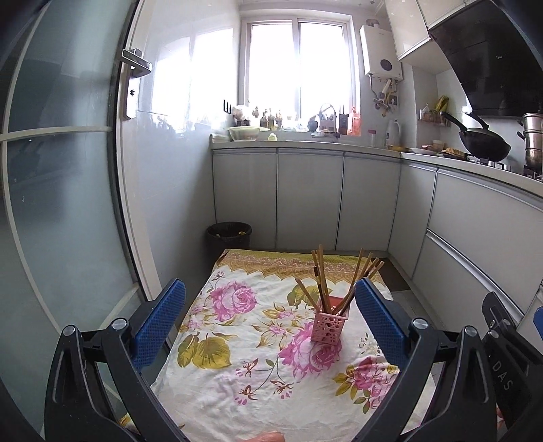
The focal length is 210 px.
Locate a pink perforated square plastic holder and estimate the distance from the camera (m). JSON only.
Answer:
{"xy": [326, 326], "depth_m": 0.422}

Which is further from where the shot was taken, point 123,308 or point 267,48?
point 267,48

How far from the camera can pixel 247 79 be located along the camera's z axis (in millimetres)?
1615

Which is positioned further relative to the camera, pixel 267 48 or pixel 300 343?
pixel 267 48

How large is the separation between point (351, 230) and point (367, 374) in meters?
1.076

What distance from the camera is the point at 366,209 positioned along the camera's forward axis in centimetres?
126.0

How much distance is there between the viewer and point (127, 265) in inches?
15.56

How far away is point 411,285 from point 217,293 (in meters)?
1.092

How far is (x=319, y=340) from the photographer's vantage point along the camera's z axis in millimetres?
442

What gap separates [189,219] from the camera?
96.2cm

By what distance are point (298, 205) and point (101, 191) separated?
1.098m

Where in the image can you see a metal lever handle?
[135,64]

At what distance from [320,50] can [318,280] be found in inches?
80.54

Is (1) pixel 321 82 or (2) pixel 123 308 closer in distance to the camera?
(2) pixel 123 308

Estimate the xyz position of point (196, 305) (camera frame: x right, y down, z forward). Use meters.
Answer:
(-0.221, 0.245, 0.555)

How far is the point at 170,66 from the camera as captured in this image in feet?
1.943

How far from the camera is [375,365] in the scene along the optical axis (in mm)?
347

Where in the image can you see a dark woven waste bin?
(229,234)

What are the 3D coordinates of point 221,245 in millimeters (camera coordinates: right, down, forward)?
(-258, 118, 1063)

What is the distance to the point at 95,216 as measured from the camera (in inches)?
11.69
